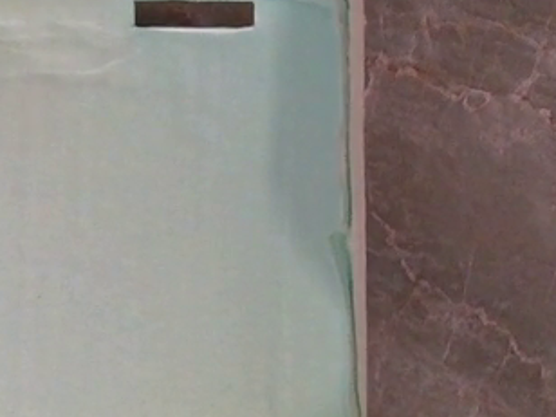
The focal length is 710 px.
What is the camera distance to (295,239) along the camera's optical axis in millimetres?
128

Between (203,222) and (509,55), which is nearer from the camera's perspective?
(203,222)

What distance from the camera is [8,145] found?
136 mm

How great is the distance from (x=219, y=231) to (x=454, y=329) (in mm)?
51

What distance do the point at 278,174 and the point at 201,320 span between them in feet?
0.10

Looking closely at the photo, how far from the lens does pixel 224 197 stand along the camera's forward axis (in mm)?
131

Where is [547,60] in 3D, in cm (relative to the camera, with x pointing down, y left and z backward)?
(-3.5, -6.3, -16.0)

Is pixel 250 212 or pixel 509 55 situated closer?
pixel 250 212

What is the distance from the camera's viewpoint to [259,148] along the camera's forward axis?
5.23 inches

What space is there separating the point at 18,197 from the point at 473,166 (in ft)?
0.30

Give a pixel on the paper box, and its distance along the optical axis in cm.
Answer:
(65, 282), 12.9 cm

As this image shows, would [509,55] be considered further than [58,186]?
Yes

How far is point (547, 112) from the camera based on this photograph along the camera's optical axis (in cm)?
15.6

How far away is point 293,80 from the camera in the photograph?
136mm

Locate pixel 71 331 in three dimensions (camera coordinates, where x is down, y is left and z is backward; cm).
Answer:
(2.1, 3.6, -12.6)

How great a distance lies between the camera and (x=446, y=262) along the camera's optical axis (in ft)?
0.47

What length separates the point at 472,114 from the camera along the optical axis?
6.12 inches

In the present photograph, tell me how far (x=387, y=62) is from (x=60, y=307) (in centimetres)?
8.6
